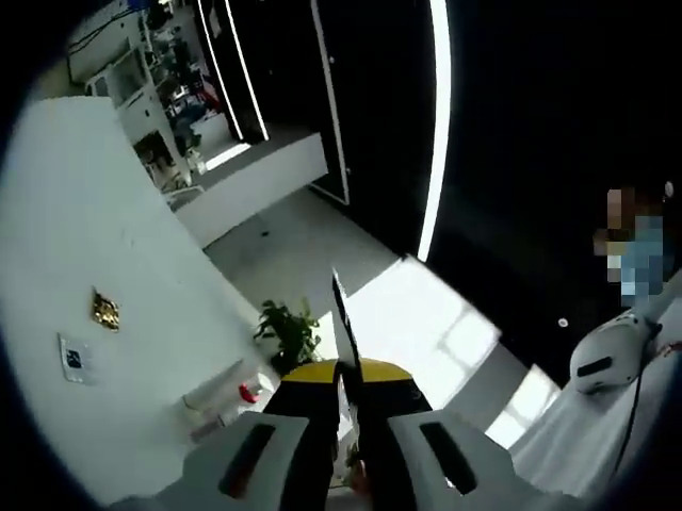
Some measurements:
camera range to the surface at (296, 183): 10.4 feet
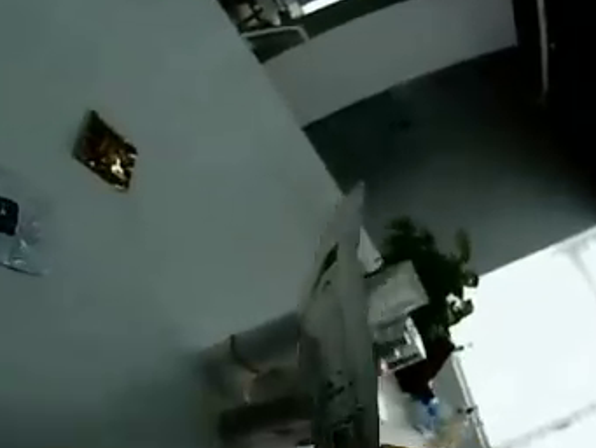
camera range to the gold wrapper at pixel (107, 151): 1.0 feet
